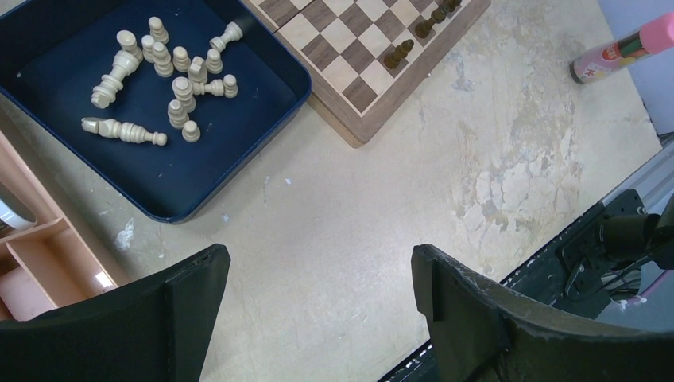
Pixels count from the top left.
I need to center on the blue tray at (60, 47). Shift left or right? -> left
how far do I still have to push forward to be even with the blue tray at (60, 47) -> 0.210 m
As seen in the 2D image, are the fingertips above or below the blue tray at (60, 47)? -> below
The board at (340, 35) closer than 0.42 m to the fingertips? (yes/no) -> yes
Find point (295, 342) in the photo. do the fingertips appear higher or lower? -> higher
